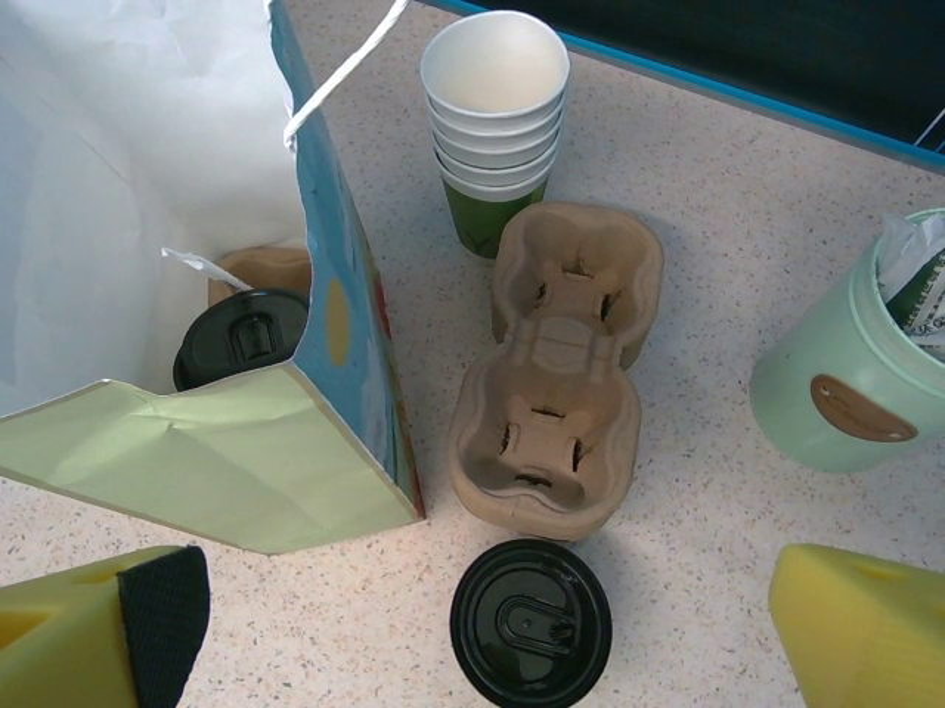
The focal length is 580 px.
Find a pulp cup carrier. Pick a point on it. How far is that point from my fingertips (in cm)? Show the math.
Where the fingertips would meet: pixel (483, 574), depth ≈ 9.3 cm
Pulp cup carrier: pixel (558, 369), depth ≈ 34.6 cm
Ahead = object depth - fingertip depth = 34.6 - 9.3 = 25.3 cm
Right of the fingertips ≈ 4.9 cm
Down from the fingertips ≈ -2.9 cm
Total distance = √(ahead² + right² + down²) = √(25.3² + 4.9² + (-2.9)²) = 25.9 cm
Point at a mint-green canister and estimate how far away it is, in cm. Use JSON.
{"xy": [842, 369], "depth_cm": 32.0}
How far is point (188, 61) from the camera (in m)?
0.29
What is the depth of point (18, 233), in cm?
23.8
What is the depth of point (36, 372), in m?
0.23
